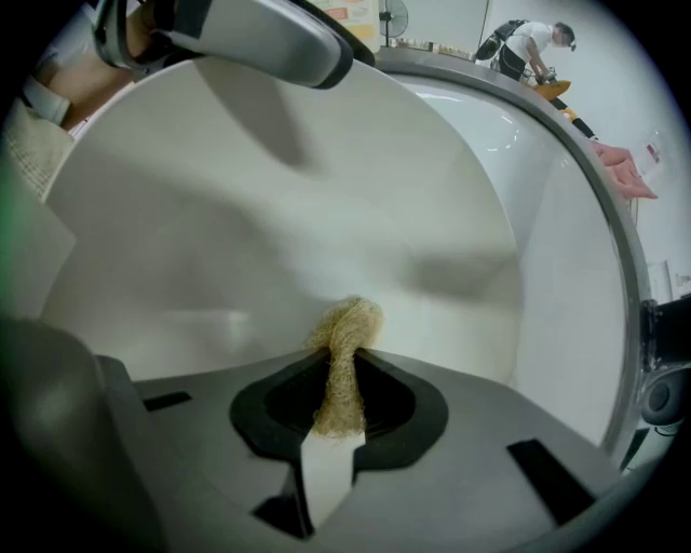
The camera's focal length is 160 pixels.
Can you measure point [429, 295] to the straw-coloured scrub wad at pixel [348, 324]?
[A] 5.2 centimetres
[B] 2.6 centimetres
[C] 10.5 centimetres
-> C
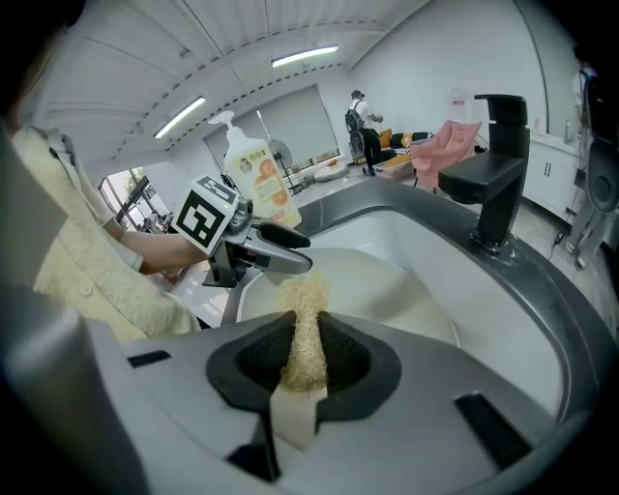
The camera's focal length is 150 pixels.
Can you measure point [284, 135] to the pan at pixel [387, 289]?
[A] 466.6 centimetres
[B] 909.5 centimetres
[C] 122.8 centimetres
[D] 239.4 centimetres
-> A
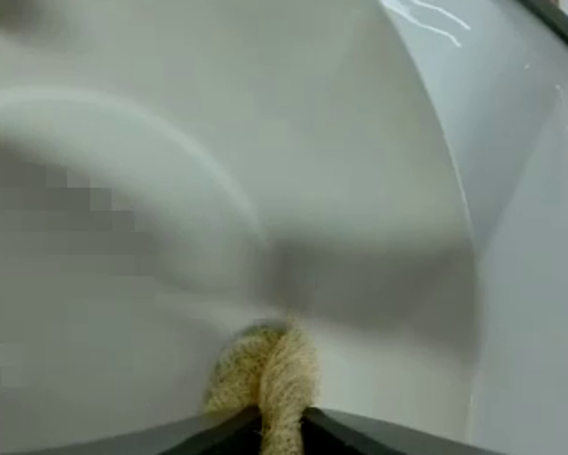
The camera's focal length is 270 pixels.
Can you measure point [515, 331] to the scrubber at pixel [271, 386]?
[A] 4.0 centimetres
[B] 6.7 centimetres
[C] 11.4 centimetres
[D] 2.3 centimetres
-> C
